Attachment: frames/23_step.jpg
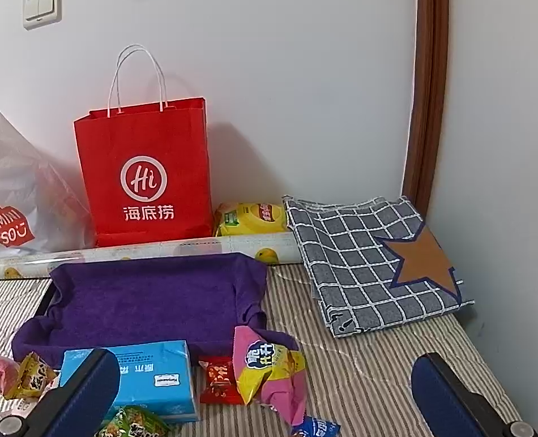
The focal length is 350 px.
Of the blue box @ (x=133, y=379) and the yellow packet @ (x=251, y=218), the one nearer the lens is the blue box.
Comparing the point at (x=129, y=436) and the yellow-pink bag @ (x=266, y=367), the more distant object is the yellow-pink bag @ (x=266, y=367).
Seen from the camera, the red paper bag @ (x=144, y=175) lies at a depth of 57.2 cm.
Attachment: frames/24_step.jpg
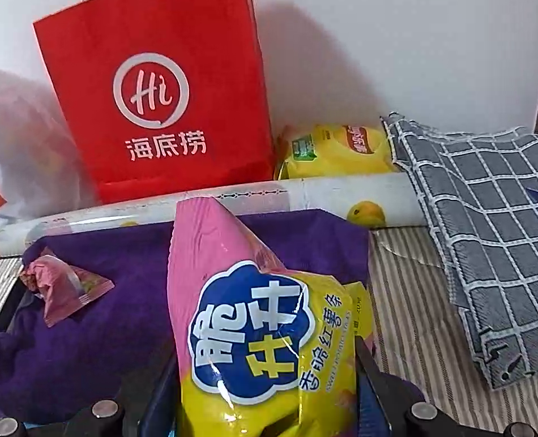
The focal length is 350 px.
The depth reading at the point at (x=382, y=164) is 39.9 cm.
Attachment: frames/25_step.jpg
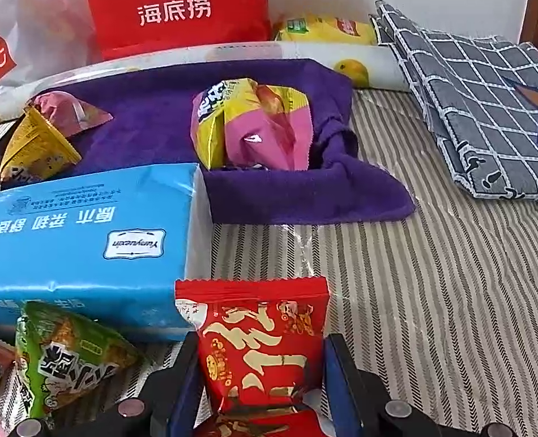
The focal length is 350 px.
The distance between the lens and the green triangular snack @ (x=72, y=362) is 12.5 cm.
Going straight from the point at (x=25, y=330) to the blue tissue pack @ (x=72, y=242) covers 4.7 cm.
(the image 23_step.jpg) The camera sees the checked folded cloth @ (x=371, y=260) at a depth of 57.9 cm.
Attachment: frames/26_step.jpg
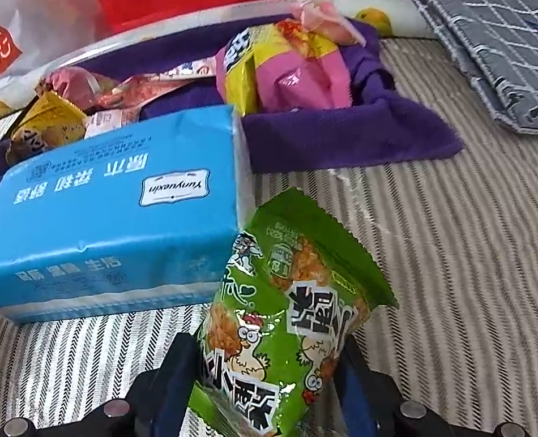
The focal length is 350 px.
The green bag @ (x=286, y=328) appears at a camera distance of 8.5 cm.
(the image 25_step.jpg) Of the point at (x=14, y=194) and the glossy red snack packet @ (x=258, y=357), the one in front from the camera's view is the glossy red snack packet @ (x=258, y=357).
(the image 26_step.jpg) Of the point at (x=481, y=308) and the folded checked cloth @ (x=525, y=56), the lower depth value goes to the point at (x=481, y=308).
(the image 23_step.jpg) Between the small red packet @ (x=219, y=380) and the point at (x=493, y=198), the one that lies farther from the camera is the point at (x=493, y=198).
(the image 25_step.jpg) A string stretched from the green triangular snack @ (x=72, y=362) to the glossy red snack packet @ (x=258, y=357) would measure 9.2 cm.
